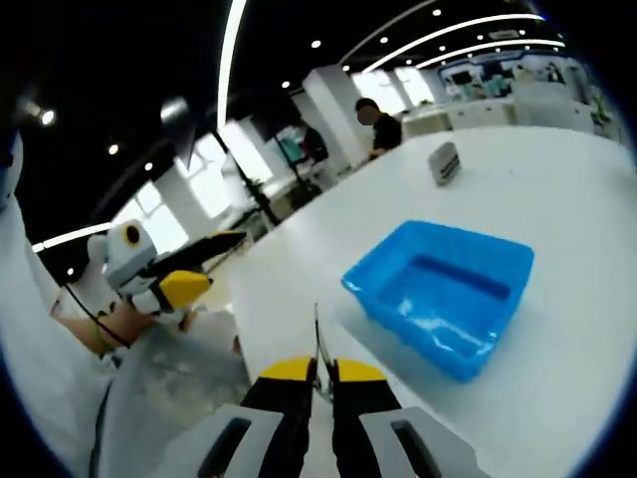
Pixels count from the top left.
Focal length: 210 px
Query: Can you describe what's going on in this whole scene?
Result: A gripper with yellow-and-black fingers is holding a thin, pointed item over a white table with a blue plastic tray on it. Another yellow-tipped gripper is visible on the left, and people can be seen further back. The room has a dark ceiling with bright strip lights and large windows.
Query: Let me know the depth of the point at 177,141. (Unit: cm)
Result: 73.1 centimeters
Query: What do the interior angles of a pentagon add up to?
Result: 540 degrees
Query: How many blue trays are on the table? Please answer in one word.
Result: One
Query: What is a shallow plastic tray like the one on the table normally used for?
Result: It is normally used for holding or sorting small items.
Query: Need depth of the container at 443,288 from the camera. (Unit: cm)
Result: 20.3 centimeters
